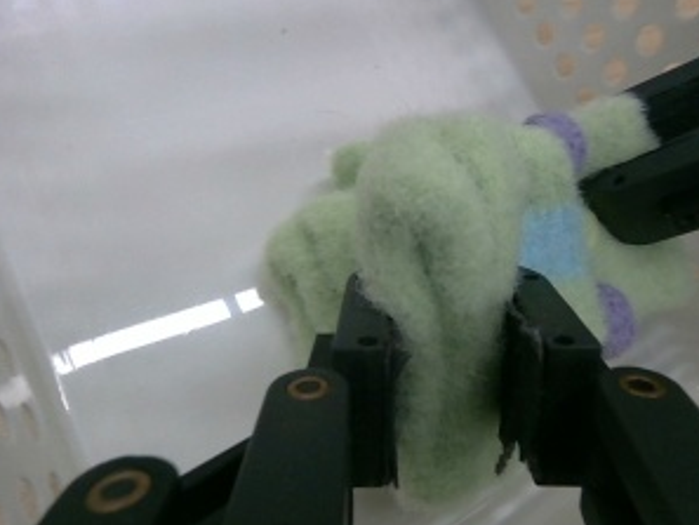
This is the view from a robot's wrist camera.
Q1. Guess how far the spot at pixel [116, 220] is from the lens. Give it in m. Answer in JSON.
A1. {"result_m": 0.153}

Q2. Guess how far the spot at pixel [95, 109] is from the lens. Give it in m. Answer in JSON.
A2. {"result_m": 0.162}

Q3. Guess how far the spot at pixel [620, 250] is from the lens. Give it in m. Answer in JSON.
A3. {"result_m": 0.115}

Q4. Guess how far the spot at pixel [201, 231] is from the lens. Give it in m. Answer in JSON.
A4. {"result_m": 0.158}

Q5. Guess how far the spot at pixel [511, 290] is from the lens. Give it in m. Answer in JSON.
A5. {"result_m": 0.087}

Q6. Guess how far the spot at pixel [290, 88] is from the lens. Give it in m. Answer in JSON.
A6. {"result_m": 0.182}

